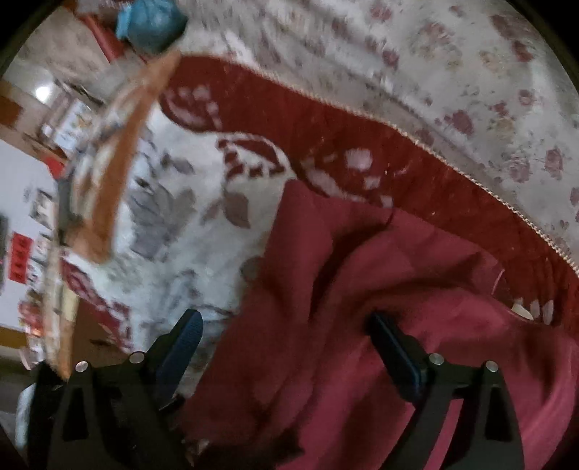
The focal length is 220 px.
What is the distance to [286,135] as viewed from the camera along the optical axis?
0.831ft

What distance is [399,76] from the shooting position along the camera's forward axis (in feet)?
0.507

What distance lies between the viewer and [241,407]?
102mm

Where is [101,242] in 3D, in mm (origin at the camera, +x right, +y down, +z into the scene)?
(-267, -11, 241)

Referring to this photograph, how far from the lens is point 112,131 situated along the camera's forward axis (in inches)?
9.65

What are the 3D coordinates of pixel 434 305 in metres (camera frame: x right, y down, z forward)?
(0.090, 0.034, 0.111)

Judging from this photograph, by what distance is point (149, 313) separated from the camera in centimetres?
23.6

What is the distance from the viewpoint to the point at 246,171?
0.848 feet

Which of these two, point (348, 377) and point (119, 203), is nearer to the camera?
point (348, 377)

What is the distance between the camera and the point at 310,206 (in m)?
0.161

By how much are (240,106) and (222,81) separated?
5.5cm

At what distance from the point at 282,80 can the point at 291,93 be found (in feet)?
0.107

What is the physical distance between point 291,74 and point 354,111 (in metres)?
0.109

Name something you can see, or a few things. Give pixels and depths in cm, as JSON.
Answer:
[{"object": "red garment", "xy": [325, 343], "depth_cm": 12.1}, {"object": "floral blanket", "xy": [216, 173], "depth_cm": 27.8}]

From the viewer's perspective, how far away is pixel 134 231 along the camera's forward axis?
0.888ft

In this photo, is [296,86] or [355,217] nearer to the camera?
[355,217]

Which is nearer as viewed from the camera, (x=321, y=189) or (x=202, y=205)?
(x=321, y=189)

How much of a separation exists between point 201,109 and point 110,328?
0.393 metres
